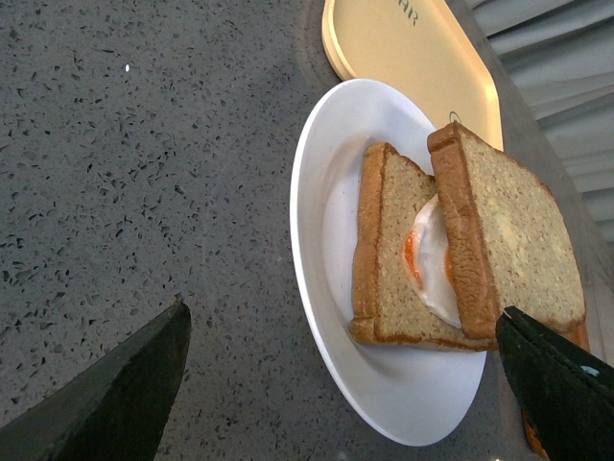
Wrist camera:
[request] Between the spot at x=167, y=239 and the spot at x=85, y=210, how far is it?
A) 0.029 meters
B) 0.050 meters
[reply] A
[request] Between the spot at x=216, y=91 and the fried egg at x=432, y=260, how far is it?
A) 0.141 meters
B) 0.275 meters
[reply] A
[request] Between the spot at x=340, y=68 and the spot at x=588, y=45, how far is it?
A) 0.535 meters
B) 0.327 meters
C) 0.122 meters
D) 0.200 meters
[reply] A
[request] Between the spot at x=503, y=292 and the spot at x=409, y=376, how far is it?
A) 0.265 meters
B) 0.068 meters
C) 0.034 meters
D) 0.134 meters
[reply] B
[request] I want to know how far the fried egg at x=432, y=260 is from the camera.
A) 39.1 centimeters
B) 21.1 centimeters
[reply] B
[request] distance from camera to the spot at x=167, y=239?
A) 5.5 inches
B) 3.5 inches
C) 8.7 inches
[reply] A
